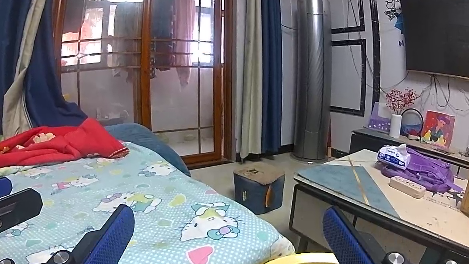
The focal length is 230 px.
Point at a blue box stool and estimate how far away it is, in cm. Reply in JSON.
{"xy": [259, 181], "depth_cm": 137.9}
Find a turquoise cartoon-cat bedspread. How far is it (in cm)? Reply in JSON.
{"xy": [195, 242], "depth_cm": 29.9}
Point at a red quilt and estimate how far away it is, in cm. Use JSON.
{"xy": [39, 145], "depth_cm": 57.4}
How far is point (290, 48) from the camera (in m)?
2.440
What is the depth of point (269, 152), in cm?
254.7
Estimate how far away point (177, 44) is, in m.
2.050
